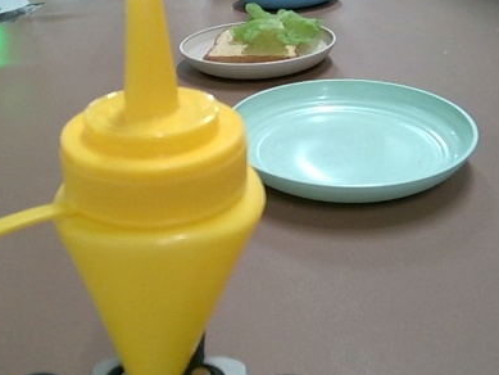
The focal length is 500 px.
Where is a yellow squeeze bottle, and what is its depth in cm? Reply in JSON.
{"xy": [163, 194], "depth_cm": 8.9}
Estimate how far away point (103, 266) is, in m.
0.09
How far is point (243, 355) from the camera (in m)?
0.24
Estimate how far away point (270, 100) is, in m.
0.47
